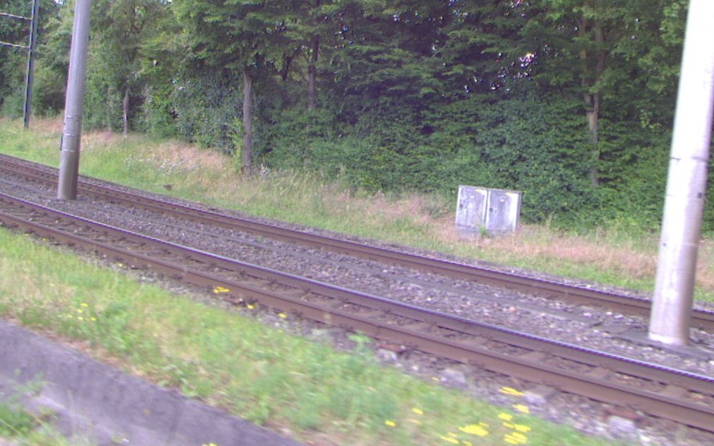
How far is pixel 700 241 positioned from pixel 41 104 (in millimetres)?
47323

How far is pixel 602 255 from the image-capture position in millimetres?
13671

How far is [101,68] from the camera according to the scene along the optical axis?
33.1 metres

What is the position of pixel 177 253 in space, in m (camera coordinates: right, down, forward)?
(-2.78, 0.45, 10.93)

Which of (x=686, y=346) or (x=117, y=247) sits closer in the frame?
(x=686, y=346)

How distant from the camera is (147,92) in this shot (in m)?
31.6

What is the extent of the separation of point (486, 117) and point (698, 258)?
1180cm

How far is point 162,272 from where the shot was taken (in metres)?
8.51

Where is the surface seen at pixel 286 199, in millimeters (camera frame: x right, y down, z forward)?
(-2125, -695, 21065)

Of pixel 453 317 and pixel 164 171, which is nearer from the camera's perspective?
pixel 453 317

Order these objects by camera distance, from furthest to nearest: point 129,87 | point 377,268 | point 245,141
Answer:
1. point 129,87
2. point 245,141
3. point 377,268

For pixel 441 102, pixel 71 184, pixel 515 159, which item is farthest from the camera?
pixel 441 102

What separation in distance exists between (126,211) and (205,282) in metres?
8.37

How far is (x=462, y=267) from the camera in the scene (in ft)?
41.4

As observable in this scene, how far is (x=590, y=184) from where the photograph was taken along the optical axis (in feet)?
57.8

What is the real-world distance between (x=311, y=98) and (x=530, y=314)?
16216 millimetres

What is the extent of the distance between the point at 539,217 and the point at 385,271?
881cm

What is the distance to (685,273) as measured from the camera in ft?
24.9

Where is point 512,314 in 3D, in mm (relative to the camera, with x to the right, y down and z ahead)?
(1909, 1076, 8490)

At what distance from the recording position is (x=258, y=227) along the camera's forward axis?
16.3m

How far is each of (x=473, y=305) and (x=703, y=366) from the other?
9.02ft

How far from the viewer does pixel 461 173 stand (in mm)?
19422

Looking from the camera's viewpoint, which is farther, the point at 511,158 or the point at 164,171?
the point at 164,171
